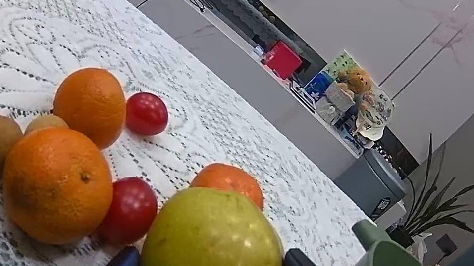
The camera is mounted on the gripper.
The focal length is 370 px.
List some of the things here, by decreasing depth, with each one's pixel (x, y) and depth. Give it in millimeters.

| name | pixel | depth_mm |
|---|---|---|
| red box | [282, 60] | 1581 |
| gray trash bin | [371, 182] | 1377 |
| red grape | [147, 114] | 246 |
| red grape | [133, 208] | 163 |

